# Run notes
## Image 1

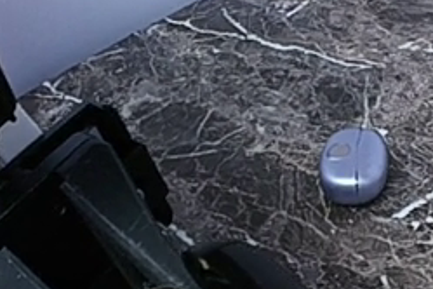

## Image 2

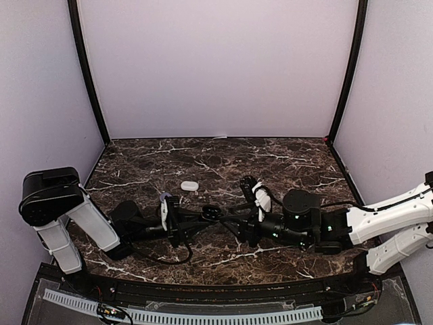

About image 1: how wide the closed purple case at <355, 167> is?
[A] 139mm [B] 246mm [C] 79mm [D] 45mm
D
